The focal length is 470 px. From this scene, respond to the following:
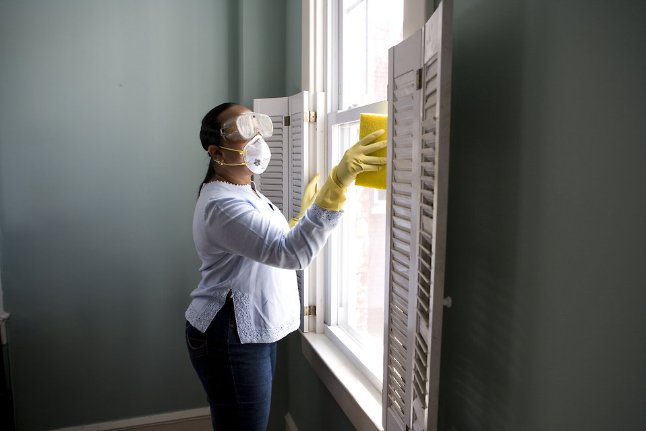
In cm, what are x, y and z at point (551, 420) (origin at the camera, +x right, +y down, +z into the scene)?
(37, 33, 76)

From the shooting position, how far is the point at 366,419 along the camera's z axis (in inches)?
54.8

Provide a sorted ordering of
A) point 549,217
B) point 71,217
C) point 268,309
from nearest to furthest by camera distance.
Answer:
point 549,217 → point 268,309 → point 71,217

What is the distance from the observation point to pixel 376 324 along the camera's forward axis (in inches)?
65.6

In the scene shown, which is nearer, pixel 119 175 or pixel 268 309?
pixel 268 309

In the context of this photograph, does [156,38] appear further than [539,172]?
Yes

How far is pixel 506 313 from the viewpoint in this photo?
0.85m

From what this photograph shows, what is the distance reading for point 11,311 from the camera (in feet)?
7.50

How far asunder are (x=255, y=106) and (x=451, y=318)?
53.9 inches

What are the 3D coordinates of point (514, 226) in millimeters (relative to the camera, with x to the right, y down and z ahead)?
(339, 20, 833)

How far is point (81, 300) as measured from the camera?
2.37m

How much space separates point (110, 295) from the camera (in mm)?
2408

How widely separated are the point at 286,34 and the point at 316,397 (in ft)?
5.65

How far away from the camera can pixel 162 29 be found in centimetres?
232

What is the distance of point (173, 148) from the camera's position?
2.41 metres

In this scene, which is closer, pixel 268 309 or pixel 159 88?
pixel 268 309

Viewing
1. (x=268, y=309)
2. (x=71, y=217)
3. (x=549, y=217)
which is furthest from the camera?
(x=71, y=217)

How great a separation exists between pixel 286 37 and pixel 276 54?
0.32ft

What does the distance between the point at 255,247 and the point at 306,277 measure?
73cm

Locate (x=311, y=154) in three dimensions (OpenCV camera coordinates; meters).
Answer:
(-0.05, -0.25, 1.92)

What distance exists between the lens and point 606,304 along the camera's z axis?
26.1 inches

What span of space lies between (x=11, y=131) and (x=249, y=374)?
1686 mm

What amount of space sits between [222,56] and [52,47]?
78cm
